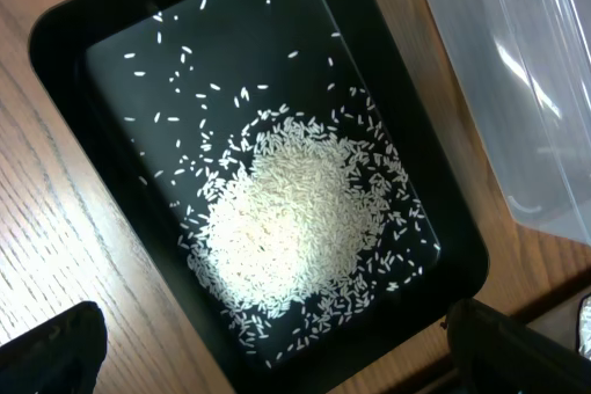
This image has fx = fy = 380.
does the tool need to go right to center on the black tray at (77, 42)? No.
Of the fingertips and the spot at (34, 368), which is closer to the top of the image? The fingertips.
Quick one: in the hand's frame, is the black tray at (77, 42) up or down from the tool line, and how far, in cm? up by 5.2
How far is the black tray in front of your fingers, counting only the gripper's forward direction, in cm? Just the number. 16.1
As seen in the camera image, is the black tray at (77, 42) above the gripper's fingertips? Yes.
